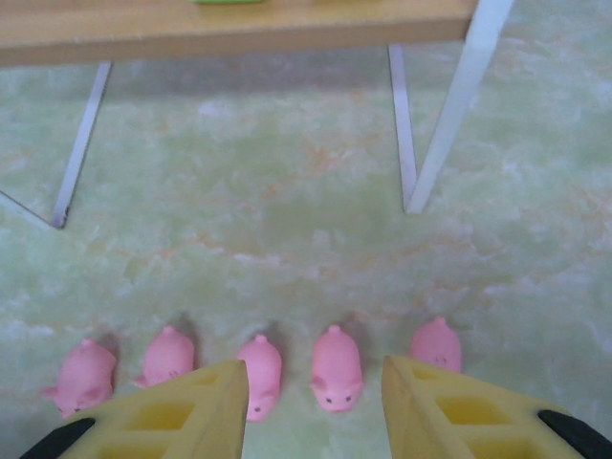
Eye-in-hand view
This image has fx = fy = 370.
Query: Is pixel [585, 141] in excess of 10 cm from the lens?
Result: yes
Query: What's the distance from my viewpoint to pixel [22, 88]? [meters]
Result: 0.364
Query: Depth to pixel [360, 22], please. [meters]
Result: 0.137
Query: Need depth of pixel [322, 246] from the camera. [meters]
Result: 0.275
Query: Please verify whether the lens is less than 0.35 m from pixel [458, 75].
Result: yes
